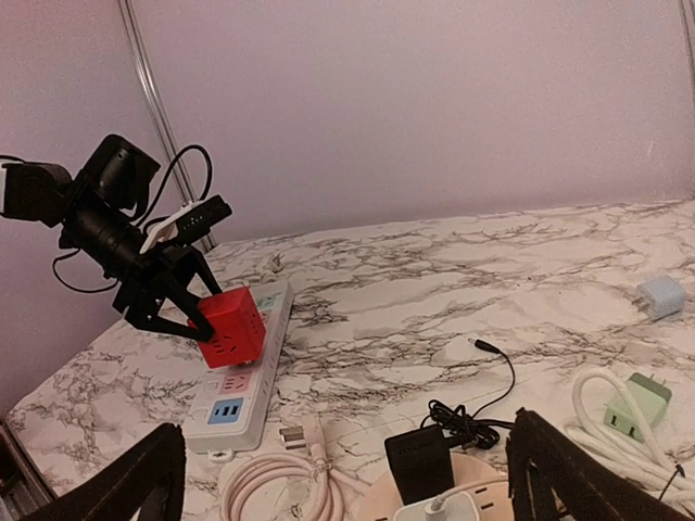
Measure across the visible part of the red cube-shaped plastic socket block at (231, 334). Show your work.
Real size ≈ 7.7 cm
Opposite edges: (221, 293), (239, 364)
Size in pixels = √((239 − 221)² + (364 − 293)²) = 73 px
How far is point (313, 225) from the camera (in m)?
0.870
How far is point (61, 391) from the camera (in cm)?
50.3
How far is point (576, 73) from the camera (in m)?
0.488
